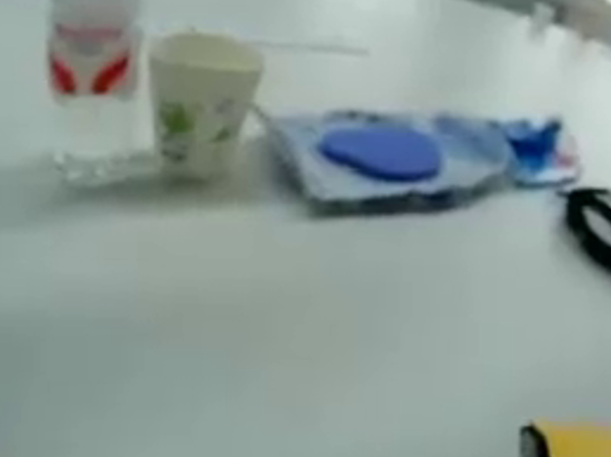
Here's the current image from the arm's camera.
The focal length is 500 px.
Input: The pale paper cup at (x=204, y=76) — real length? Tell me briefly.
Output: Somewhere around 97 mm.
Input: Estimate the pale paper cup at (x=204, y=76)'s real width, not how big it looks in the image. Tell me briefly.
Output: My estimate is 59 mm.
